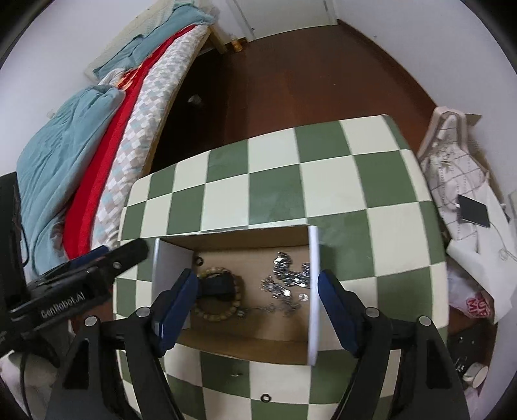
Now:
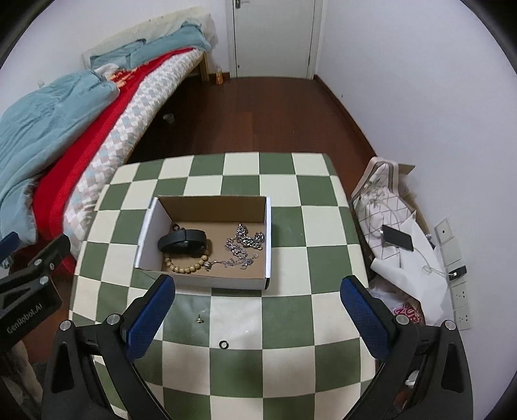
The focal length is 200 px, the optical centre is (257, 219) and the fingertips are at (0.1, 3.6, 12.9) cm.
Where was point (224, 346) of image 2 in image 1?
[266, 400]
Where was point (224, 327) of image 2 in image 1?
[266, 382]
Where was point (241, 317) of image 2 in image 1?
[286, 374]
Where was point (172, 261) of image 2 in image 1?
[200, 307]
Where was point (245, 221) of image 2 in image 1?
[287, 245]
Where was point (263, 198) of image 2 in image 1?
[303, 226]
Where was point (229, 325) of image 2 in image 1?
[272, 380]
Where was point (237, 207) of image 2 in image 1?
[271, 235]
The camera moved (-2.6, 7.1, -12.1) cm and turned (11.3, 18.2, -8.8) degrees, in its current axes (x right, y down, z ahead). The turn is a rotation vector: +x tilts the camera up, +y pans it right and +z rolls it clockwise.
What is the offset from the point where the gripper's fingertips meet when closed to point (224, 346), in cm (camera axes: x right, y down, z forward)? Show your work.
In image 1: (266, 400)
Lens distortion: too large to triangulate
Depth ≈ 23.7 cm
Right of the camera ≈ -4.6 cm
Down from the camera ≈ 17.9 cm
Offset = (right, down, depth) − fingertips = (-4.6, 17.9, 23.7) − (0.1, 3.6, 12.9) = (-4.7, 14.3, 10.8) cm
Between the fingers? no
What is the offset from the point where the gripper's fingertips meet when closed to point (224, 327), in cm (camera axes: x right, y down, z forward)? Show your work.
In image 1: (266, 382)
Lens distortion: too large to triangulate
Depth ≈ 25.3 cm
Right of the camera ≈ -4.7 cm
Down from the camera ≈ 15.4 cm
Offset = (right, down, depth) − fingertips = (-4.7, 15.4, 25.3) − (0.1, 3.6, 12.9) = (-4.8, 11.8, 12.4) cm
Between the fingers? no
